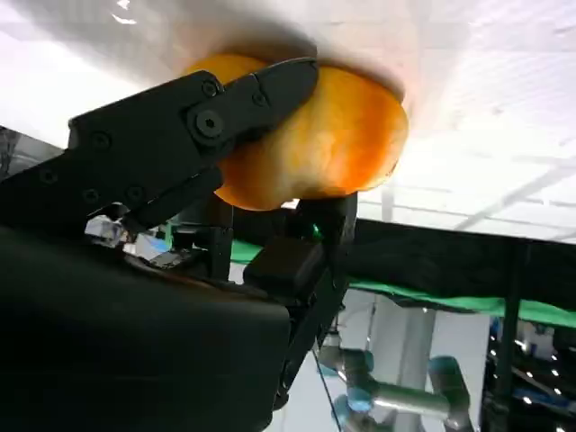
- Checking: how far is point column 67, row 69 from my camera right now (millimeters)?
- It's about 178 millimeters away.
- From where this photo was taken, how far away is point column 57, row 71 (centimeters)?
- Somewhere near 18.4 centimeters.
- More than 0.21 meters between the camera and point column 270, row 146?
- No
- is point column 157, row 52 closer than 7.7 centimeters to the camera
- No
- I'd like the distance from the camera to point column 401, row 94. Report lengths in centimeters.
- Around 13.9 centimeters.
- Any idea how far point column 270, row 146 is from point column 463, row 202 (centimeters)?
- I'd say 24.8 centimeters.
